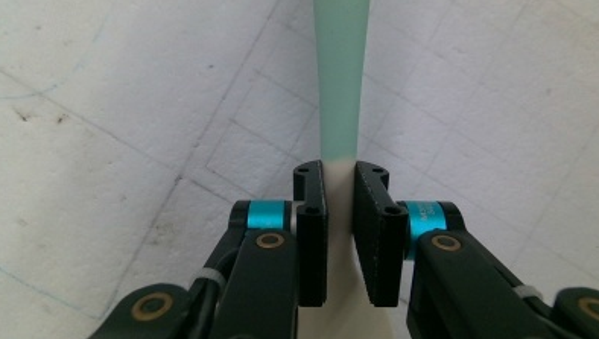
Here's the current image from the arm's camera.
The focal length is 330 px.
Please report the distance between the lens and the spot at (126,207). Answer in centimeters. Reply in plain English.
Depth: 12.3 cm.
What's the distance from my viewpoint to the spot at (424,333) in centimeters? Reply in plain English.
The spot at (424,333) sits about 6.7 cm away.
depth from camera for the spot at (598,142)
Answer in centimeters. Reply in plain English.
12.2 cm from the camera.
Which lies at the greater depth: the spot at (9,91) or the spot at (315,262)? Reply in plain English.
My answer is the spot at (9,91).
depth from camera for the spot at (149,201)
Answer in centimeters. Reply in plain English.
The depth is 12.2 cm.
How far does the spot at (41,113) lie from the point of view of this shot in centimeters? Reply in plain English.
Estimated at 12.1 cm.
